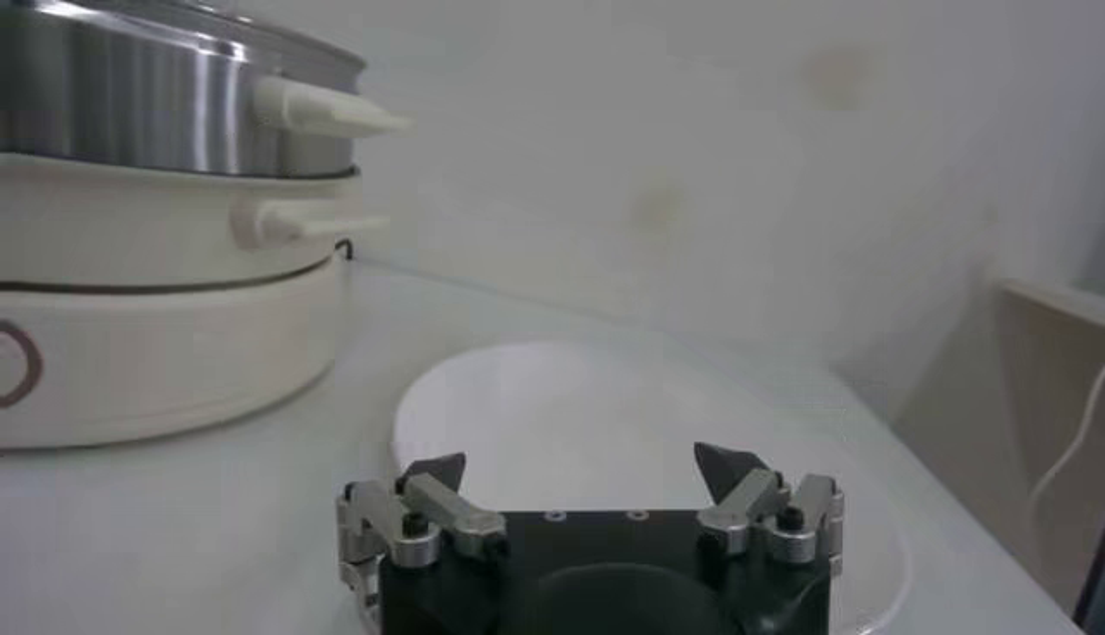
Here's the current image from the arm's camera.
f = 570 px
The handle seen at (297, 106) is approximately 0.9 inches in width.
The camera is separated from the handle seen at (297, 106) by 10.9 inches.
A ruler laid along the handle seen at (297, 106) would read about 3.1 inches.
